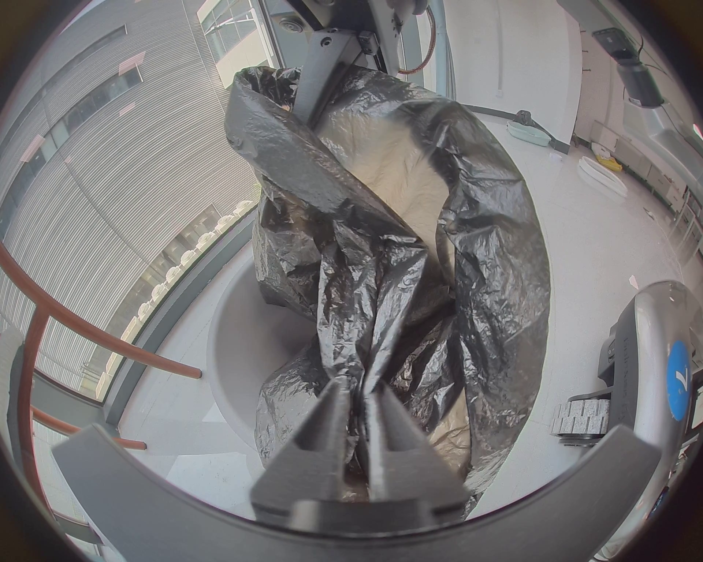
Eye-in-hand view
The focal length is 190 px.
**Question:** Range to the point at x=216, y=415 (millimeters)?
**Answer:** around 311 mm

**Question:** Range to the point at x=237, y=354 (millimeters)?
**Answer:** around 161 mm

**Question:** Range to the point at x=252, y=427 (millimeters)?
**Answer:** around 100 mm

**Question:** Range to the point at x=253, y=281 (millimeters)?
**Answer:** around 198 mm

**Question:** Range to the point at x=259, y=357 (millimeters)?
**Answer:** around 185 mm

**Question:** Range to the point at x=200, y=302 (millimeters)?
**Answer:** around 516 mm

